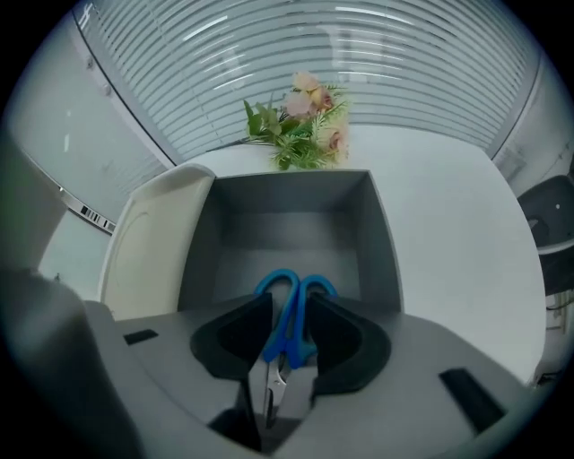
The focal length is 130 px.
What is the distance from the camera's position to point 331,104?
0.465ft

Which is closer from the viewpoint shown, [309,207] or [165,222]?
[165,222]

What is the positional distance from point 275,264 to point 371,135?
0.263m

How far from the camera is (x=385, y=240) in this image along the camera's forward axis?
71mm

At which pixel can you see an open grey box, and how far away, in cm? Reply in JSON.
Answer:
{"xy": [289, 199], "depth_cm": 12.0}

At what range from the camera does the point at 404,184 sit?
144 mm

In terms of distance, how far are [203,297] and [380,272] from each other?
0.445ft

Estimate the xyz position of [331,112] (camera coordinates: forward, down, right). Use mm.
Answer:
(137, -146, 55)

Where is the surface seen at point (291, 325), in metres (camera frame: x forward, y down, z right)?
(0.103, 0.086, 0.003)

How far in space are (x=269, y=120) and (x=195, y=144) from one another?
24.5cm

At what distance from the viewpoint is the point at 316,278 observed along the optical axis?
10.9cm

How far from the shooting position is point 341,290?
0.100 m

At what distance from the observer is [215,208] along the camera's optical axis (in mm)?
118

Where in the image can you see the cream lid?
(148, 238)

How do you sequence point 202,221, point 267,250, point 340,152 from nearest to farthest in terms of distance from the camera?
point 202,221 < point 267,250 < point 340,152

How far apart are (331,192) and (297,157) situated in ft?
0.278

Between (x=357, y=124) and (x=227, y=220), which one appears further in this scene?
(x=357, y=124)

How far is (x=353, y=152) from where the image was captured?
0.179 metres

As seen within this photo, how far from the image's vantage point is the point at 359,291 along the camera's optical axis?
9.8 centimetres
